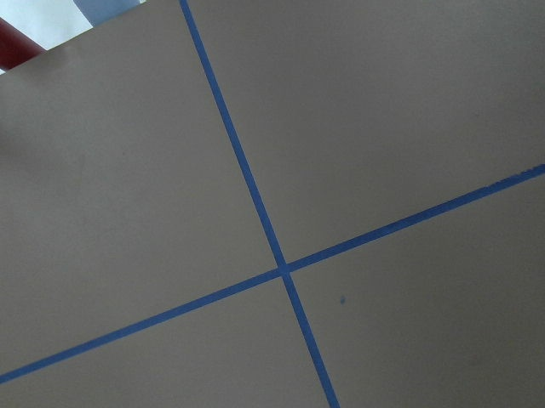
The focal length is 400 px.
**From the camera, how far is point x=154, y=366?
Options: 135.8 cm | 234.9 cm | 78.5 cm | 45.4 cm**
45.4 cm

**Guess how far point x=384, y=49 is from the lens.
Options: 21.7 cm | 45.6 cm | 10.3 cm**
45.6 cm

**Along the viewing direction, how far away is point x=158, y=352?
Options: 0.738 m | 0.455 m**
0.455 m

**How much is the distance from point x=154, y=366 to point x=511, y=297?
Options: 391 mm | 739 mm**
391 mm

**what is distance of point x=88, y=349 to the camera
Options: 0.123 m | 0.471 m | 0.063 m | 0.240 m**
0.471 m

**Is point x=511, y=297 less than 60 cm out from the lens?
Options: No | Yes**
Yes

